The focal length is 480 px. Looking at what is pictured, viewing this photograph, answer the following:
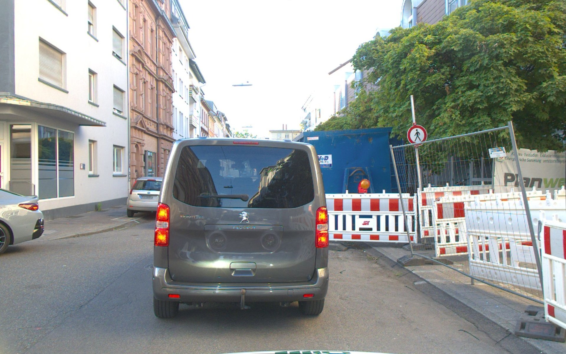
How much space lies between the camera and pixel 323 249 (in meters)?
4.79

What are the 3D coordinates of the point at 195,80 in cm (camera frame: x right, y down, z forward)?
(-1078, -1034, 5557)

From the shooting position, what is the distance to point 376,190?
11806 mm

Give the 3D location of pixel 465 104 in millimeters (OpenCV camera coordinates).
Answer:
(3458, -1290, 9267)

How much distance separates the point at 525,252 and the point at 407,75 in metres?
5.32

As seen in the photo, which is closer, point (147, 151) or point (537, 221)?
point (537, 221)

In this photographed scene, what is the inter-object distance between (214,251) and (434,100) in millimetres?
7608

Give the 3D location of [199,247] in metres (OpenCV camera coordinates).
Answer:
(-0.85, 0.68, 4.61)

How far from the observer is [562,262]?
4.33 m

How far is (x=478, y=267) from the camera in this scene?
6.48m

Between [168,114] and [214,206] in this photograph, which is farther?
[168,114]

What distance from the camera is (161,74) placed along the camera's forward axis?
33596 mm

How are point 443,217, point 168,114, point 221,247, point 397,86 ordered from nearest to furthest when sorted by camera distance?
point 221,247 < point 443,217 < point 397,86 < point 168,114

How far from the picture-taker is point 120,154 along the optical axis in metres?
25.1

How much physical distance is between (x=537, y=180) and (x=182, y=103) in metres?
38.2

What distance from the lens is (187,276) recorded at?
4.61 meters

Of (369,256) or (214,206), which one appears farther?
(369,256)

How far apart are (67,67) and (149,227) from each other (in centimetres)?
691

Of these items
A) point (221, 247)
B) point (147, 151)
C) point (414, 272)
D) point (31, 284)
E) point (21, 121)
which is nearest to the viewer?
point (221, 247)

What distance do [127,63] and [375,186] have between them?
59.9 ft

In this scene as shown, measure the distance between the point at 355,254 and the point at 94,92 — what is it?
51.0ft

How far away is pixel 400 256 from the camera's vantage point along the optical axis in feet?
30.2

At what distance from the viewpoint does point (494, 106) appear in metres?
9.92
